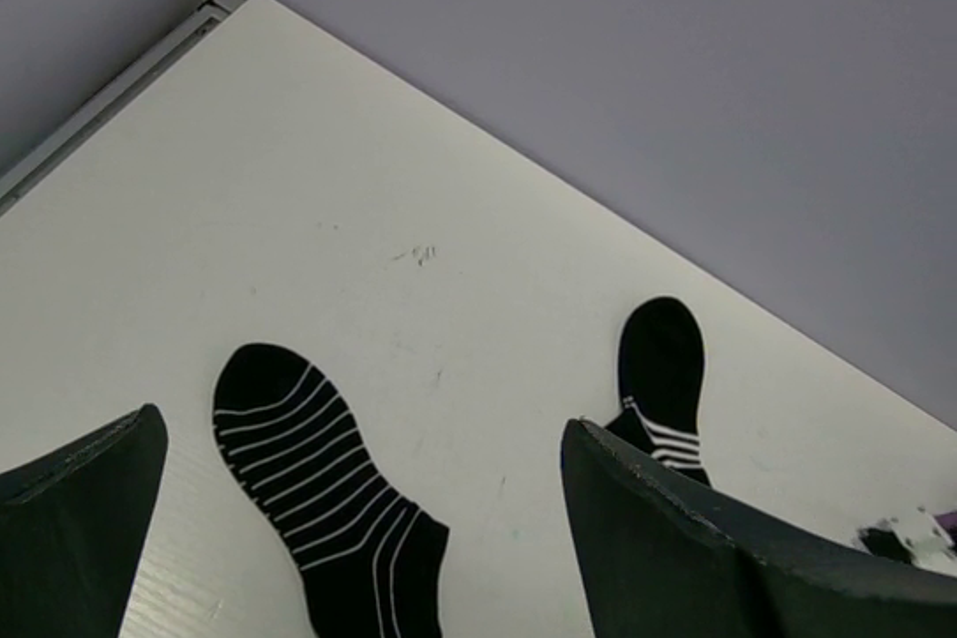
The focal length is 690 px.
Question: Robot, how far forward along the approach axis is the black sock at (366, 548) from your fingertips?
Answer: 8.9 cm

